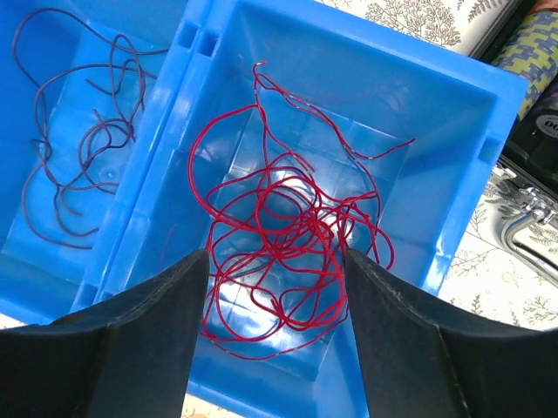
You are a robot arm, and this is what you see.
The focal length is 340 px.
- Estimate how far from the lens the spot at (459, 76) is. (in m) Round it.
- 0.16 metres.
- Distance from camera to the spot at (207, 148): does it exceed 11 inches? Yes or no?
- No.
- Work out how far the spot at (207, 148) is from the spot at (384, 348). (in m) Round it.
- 0.15 metres.
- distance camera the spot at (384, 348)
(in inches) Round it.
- 4 inches.
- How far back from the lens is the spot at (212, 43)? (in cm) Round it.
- 16 centimetres.
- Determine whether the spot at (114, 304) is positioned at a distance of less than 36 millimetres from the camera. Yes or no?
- No.
